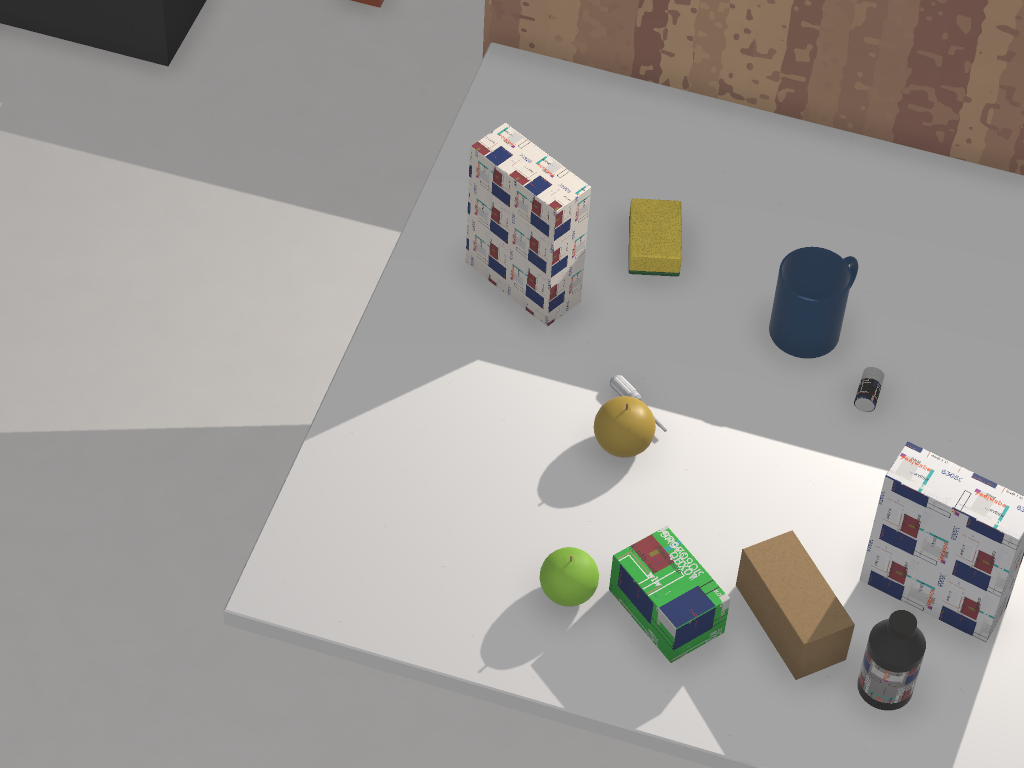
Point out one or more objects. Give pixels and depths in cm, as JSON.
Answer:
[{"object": "battery", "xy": [869, 389], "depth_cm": 312.7}, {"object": "sponge", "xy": [655, 237], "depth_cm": 325.3}]

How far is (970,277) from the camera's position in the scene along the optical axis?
3280mm

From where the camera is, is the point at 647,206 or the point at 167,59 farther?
the point at 167,59

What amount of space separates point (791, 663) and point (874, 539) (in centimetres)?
16.6

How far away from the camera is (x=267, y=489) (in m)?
4.08

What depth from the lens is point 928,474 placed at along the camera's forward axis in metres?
2.83

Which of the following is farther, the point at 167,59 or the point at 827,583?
the point at 167,59

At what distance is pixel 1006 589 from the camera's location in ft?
9.46

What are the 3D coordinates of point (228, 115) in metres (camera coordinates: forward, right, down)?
(4.580, -0.491, -0.465)

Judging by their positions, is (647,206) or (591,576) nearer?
(591,576)

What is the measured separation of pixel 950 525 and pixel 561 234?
0.58 metres

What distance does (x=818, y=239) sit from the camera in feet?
10.86

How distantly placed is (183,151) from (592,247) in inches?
55.92

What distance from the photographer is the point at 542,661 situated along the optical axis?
9.515 feet

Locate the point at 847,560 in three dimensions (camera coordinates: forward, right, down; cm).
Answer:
(300.2, 38.1, 20.1)

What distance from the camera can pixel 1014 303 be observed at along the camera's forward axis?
3.25 meters

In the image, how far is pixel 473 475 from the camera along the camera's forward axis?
3057mm

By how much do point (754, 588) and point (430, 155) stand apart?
1.78m
